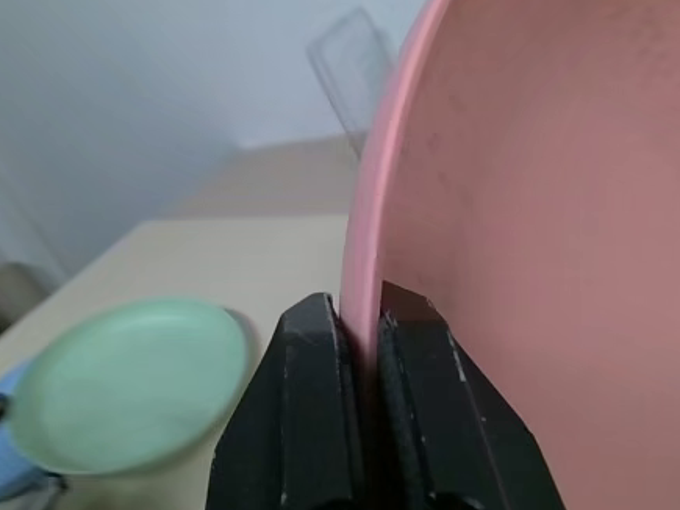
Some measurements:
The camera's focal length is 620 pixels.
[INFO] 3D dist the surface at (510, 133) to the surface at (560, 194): 2 cm
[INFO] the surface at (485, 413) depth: 7 cm
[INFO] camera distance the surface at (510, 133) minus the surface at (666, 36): -3 cm
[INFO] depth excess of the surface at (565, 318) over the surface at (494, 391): 7 cm
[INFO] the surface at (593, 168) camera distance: 15 cm
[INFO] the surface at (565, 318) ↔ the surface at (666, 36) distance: 8 cm
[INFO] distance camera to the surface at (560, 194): 14 cm
